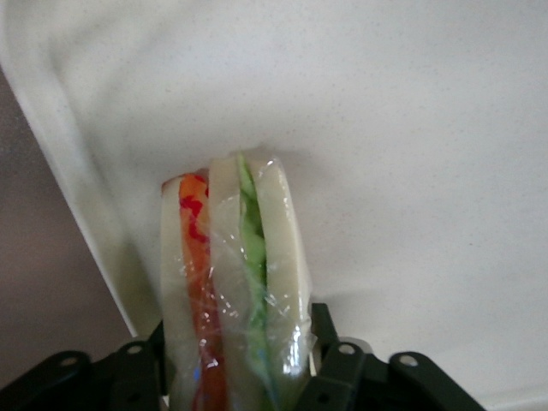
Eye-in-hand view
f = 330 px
Looking at this photo, what's the depth of the spot at pixel 58,68? Roughly is fine.
5 in
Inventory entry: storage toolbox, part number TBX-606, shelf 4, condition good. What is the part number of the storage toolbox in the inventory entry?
The part number of the storage toolbox is TBX-606.
Depth to the wrapped sandwich located at 235,283, please. Roughly is fine.
4 in
Camera-to-spot at pixel 107,179 range? Roughly is fine.
5 in
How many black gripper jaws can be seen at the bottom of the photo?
Two
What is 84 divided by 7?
12
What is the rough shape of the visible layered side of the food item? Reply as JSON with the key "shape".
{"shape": "rectangular"}
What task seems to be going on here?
A gripper seems to be picking up or putting down a wrapped sandwich in a white container.
